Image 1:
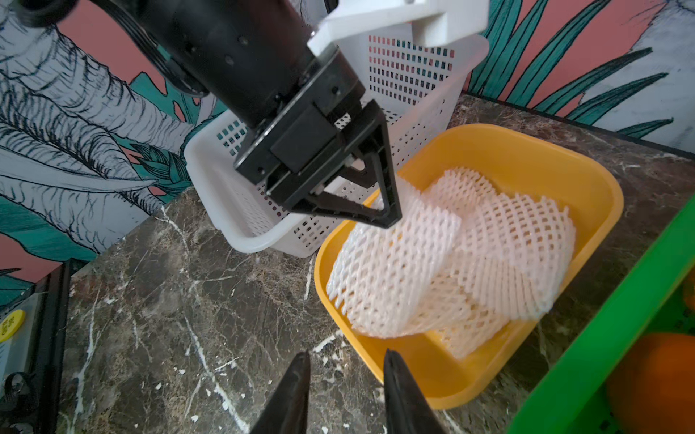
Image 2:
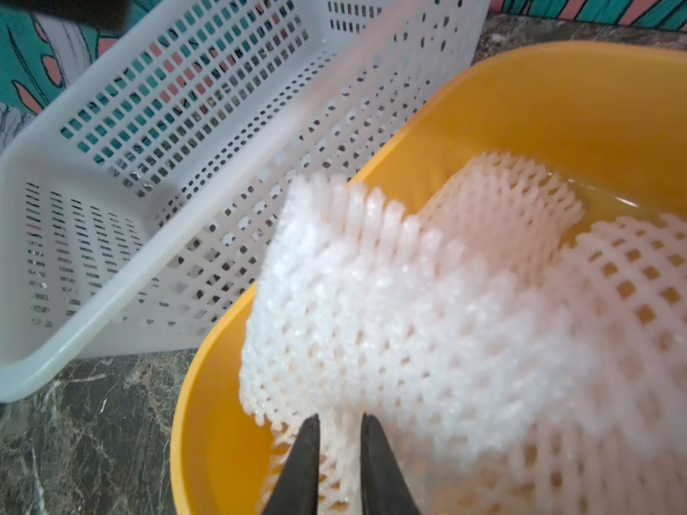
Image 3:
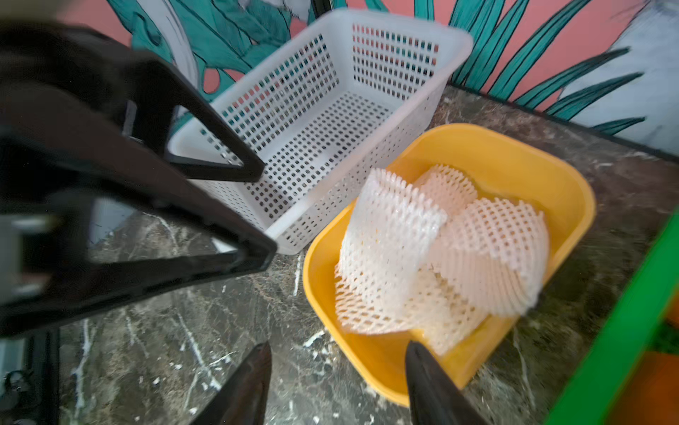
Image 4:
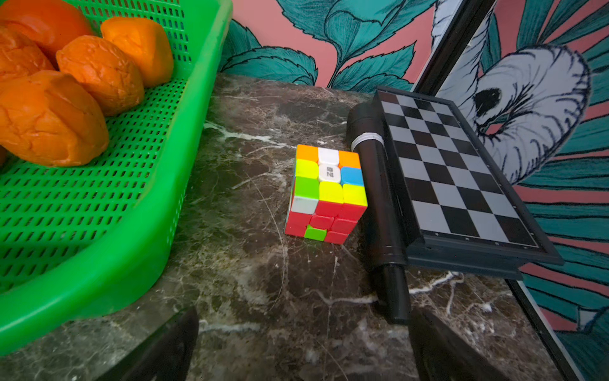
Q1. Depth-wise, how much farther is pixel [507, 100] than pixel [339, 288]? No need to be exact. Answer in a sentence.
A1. Pixel [507, 100] sits 0.12 meters further back.

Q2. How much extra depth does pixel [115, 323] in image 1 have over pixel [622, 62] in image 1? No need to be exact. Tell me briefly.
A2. Roughly 0.09 meters farther from the camera.

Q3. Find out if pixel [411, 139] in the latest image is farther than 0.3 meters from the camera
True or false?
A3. false

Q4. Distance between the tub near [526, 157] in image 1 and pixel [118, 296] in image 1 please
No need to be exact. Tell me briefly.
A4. Estimated: 0.58 meters.

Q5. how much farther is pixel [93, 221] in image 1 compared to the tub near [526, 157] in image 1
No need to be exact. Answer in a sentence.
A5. Depth difference is 0.23 meters.

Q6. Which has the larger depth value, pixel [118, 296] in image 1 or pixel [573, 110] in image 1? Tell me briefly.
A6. Probably pixel [118, 296] in image 1.

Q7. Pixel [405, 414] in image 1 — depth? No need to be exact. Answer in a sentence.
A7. It's 0.06 meters away.

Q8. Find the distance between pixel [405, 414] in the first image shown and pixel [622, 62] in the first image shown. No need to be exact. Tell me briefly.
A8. Just about 0.41 meters.

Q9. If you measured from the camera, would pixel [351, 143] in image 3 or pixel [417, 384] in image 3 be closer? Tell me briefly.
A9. Pixel [417, 384] in image 3, it seems.

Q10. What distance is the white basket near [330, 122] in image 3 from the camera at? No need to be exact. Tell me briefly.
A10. 0.42 meters or so.

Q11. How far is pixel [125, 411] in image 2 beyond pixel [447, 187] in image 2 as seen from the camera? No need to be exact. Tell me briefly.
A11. Approximately 0.04 meters.

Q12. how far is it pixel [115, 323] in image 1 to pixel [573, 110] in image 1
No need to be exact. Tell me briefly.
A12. Looks like 0.70 meters.

